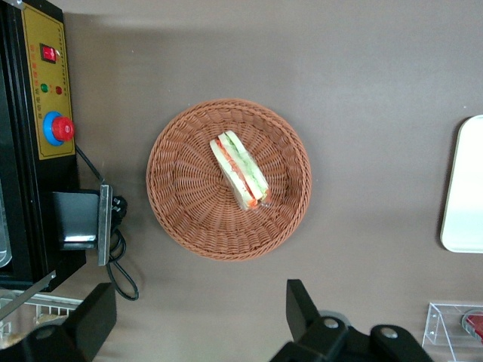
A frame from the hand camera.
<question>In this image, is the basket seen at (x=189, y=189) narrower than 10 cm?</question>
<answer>No.</answer>
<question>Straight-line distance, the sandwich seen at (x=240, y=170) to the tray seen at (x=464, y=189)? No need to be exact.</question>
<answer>44 cm.</answer>
